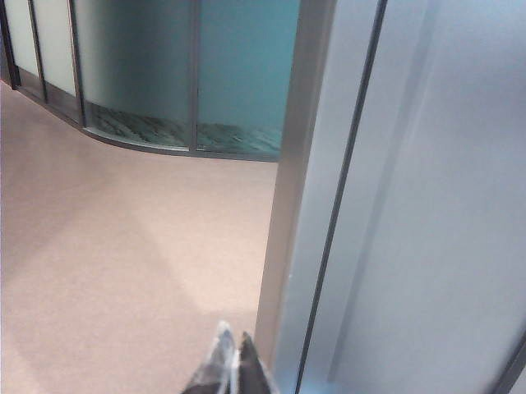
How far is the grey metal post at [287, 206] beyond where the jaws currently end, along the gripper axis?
The grey metal post at [287, 206]: 0.176 m.
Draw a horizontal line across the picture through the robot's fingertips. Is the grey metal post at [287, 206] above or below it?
The grey metal post at [287, 206] appears above the robot's fingertips in the picture.
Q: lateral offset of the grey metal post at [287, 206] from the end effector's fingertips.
Should be 0.020 m right.
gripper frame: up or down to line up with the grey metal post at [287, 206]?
The gripper should go down.
